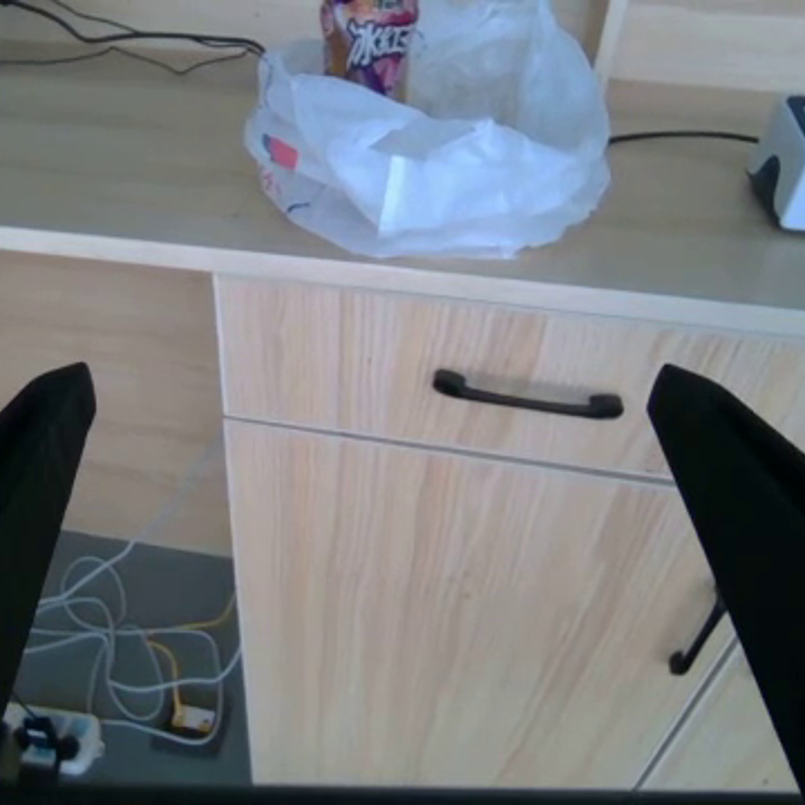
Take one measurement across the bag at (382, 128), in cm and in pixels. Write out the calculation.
Physical span ~ 22.1 cm
Edges: (247, 128), (607, 128)
Span in pixels = 607 - 247 = 360 px
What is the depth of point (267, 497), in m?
0.575
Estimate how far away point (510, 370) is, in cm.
46.1
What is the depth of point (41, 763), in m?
1.049
